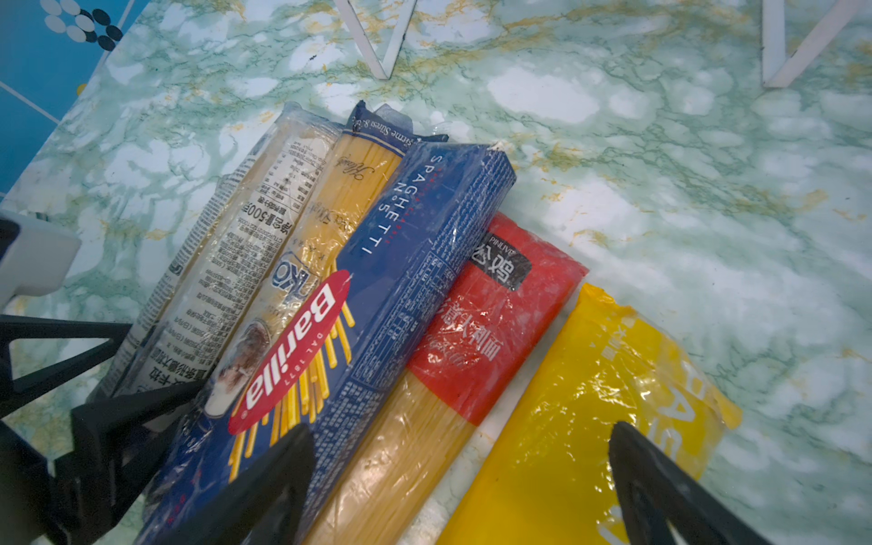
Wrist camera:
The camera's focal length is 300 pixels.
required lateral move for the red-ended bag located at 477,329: Right.
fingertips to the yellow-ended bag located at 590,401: 7.8 cm.
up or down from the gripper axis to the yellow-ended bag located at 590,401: Down.
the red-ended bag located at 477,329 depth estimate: 16.3 cm.
